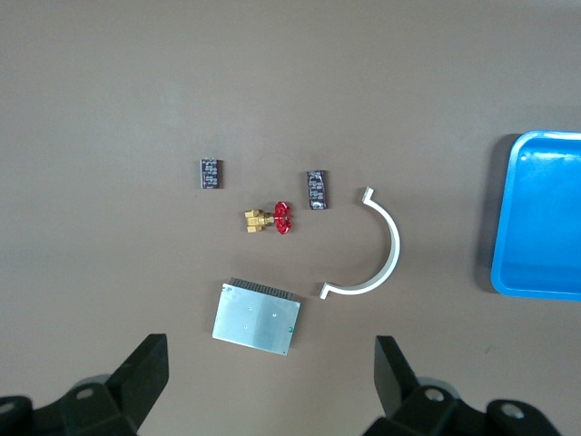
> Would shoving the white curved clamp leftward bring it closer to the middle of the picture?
yes
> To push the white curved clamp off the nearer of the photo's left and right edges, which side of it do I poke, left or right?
left
